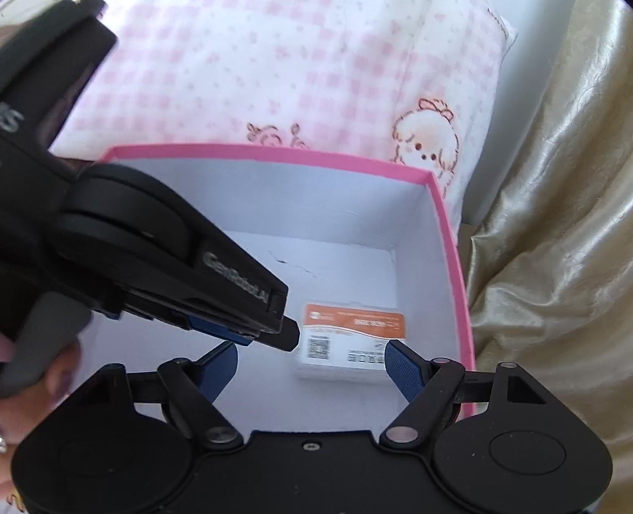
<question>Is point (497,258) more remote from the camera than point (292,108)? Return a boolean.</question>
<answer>true</answer>
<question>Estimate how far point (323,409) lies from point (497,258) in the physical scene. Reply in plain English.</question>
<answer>About 43.7 centimeters, straight-line.</answer>
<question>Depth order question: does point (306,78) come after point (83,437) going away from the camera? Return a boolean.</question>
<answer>true</answer>
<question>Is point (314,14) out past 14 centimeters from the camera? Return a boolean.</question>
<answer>true</answer>
